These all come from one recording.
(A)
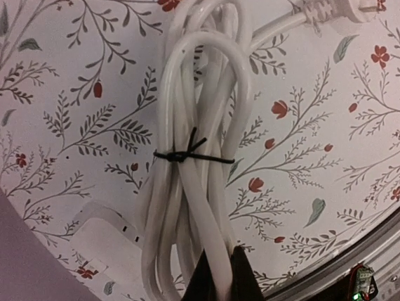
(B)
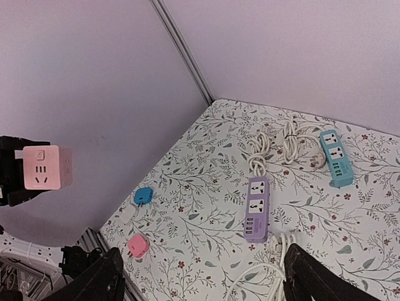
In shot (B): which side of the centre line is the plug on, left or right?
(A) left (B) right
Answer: (A) left
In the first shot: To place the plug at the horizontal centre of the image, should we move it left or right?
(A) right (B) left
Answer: (B) left
